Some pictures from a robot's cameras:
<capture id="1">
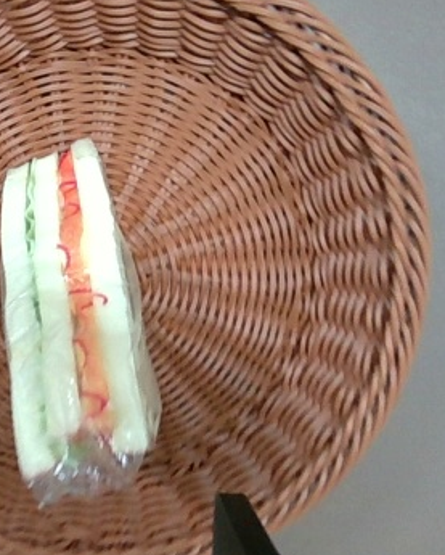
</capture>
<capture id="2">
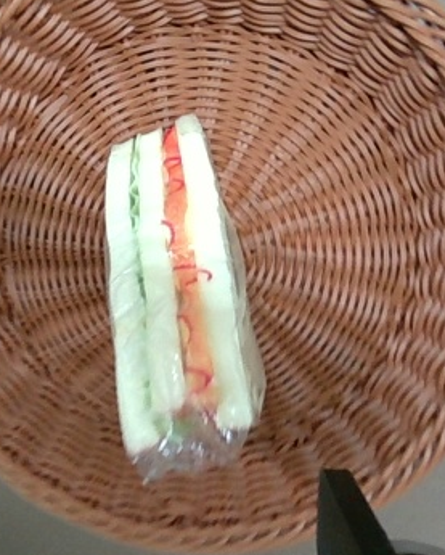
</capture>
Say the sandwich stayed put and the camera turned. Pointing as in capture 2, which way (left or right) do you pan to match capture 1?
right
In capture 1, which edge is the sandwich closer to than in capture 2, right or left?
left
